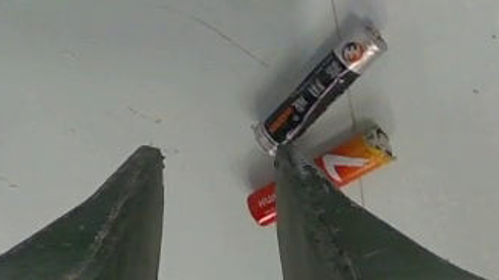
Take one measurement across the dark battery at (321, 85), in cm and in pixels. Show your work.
True span ≈ 4.4 cm
Opposite edges: (261, 146), (377, 31)
Span in the image = √((377 − 261)² + (146 − 31)²) = 163 px
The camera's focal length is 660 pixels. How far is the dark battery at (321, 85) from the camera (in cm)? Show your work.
Depth = focal length × true span ÷ span in the image = 660 × 4.4 ÷ 163 = 17.8 cm
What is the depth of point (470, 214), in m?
0.187
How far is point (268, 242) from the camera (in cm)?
20.2
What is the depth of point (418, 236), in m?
0.193
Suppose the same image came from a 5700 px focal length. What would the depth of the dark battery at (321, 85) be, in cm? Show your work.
Depth = focal length × true span ÷ span in the image = 5700 × 4.4 ÷ 163 = 153.9 cm
